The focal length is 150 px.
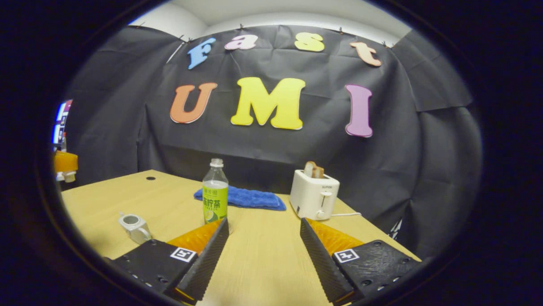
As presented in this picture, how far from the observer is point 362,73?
573 millimetres

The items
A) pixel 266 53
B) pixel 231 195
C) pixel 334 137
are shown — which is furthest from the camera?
pixel 266 53

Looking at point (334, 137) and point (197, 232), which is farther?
point (334, 137)

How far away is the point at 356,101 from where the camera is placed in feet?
1.88

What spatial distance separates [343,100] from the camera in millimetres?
599

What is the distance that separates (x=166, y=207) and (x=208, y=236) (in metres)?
0.43

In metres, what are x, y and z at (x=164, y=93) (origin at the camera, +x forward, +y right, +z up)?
(0.787, -0.805, 0.522)

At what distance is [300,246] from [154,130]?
3.680ft

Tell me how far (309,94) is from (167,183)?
0.88 meters

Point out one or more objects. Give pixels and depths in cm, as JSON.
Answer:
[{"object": "table", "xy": [265, 266], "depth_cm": 21.0}]

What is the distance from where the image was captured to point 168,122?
0.78m

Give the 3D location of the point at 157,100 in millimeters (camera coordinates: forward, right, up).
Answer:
(794, -891, 483)

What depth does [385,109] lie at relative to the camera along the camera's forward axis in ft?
1.75

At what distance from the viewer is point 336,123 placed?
609 millimetres

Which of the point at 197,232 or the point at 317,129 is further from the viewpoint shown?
the point at 317,129

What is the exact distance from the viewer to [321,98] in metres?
0.63

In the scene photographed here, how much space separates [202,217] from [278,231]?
23.9 cm

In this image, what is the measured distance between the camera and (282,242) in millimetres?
307
